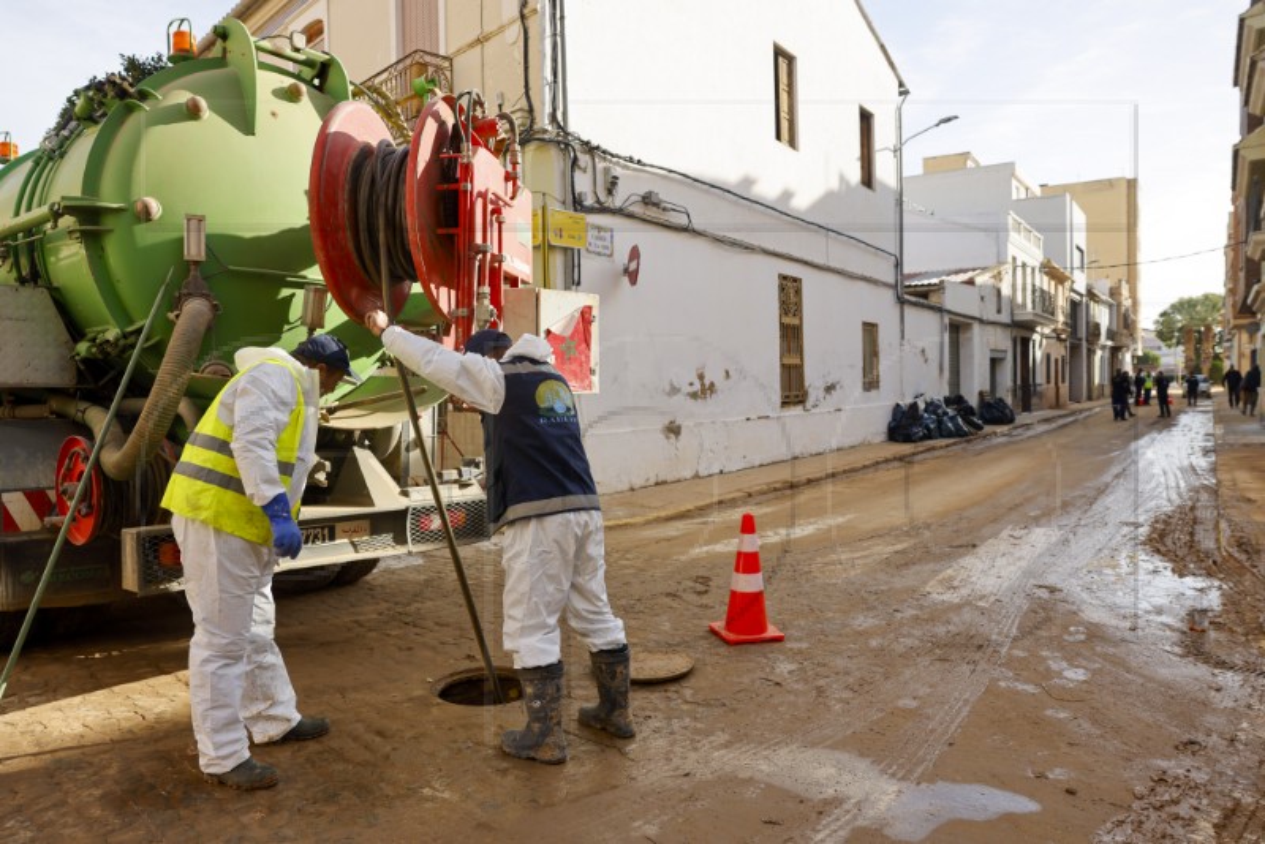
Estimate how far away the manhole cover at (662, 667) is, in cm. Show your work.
Edge pixels: (630, 667), (694, 667)
True span: about 32.8 cm
Span in the image = 694 - 630 = 64 px
Focal length: about 850 px
Depth = focal length * true span / span in the image = 850 * 32.8 / 64 = 435.6 cm
